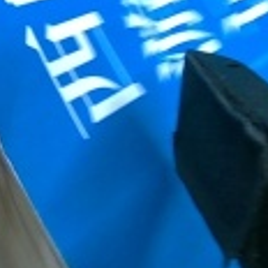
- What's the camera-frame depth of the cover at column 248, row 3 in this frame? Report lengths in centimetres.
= 16.9
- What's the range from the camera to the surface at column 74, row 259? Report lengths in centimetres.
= 9.4
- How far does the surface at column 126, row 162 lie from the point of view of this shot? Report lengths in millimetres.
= 109
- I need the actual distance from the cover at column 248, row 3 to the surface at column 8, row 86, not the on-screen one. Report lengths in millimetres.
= 98
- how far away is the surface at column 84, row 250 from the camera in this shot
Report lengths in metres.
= 0.096
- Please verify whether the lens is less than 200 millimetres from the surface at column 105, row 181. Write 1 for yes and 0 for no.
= 1
